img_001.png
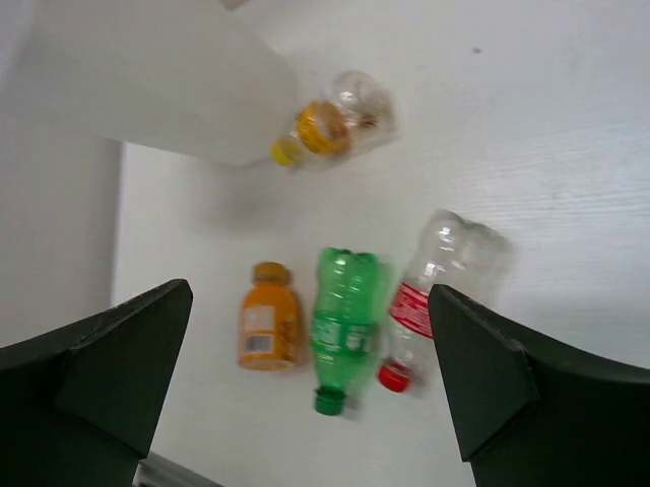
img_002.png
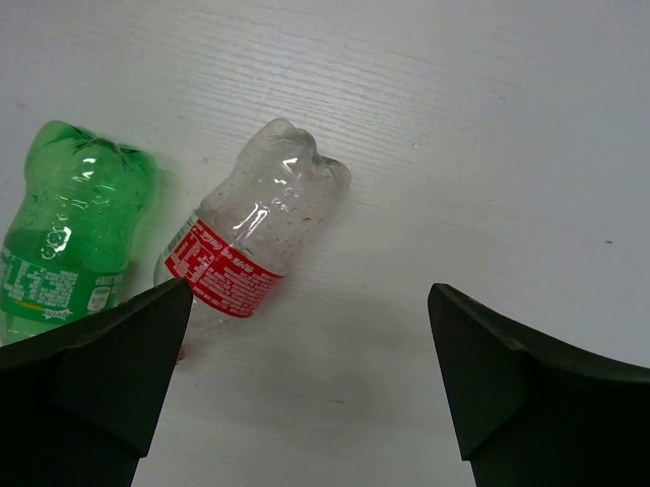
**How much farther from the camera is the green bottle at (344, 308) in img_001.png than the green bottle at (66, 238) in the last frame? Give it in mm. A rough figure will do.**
169

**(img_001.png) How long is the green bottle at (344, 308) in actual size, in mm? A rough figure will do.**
158

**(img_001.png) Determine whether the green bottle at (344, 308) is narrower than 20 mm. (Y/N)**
N.

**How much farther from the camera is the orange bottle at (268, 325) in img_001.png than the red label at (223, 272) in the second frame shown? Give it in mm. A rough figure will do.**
207

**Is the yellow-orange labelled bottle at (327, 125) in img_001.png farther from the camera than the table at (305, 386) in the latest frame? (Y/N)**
Y.

